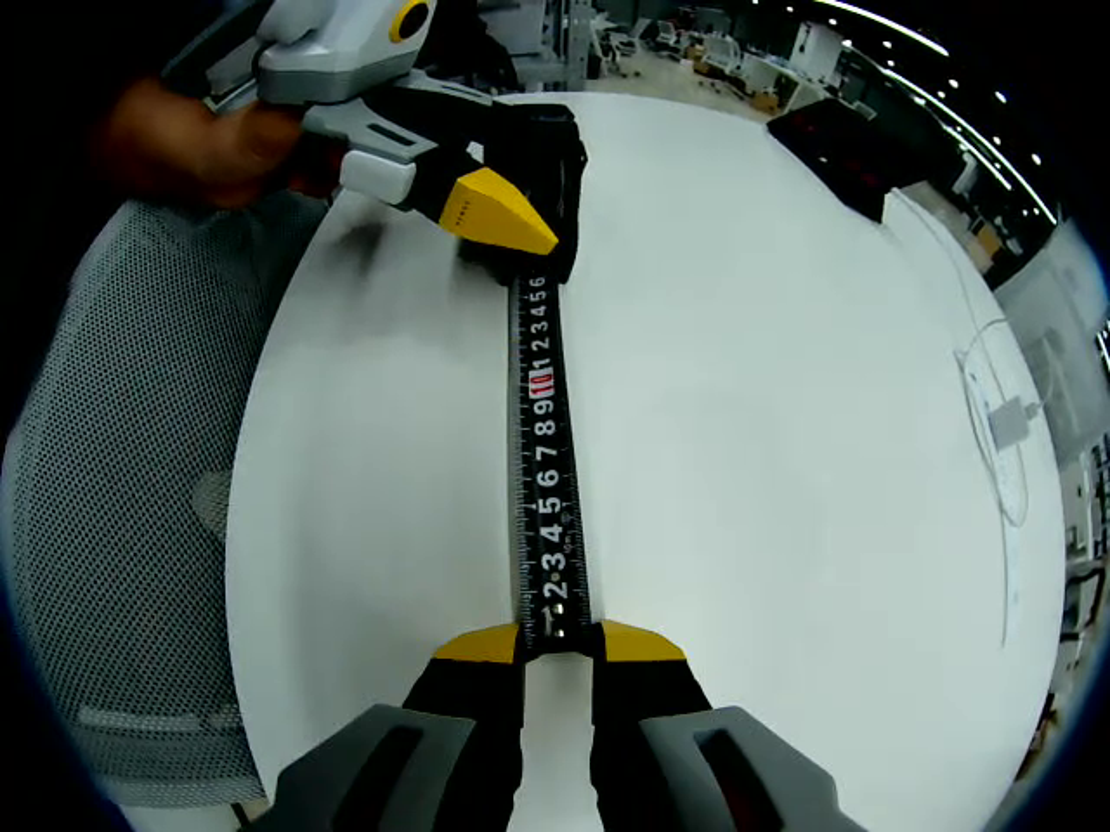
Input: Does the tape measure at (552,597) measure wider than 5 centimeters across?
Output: no
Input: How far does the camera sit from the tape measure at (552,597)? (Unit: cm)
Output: That's 10.8 centimeters.
